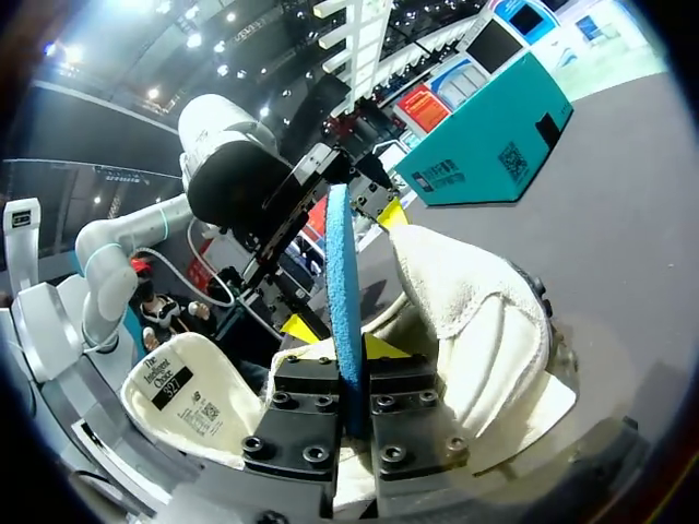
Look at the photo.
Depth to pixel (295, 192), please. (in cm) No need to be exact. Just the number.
17
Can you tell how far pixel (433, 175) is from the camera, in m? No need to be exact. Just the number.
0.41
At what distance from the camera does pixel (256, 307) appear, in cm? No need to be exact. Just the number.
196
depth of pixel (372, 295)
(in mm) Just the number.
431
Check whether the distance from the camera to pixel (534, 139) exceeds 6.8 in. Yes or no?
yes
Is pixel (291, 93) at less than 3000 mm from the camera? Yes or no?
no
